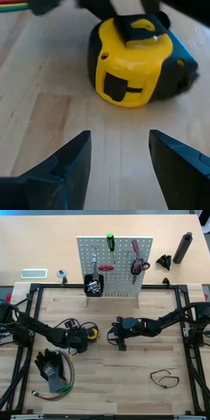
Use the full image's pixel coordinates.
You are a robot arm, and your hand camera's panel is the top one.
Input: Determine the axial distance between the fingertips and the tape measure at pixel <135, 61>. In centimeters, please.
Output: 4.9 centimeters more.
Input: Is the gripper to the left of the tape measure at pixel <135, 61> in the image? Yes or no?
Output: yes
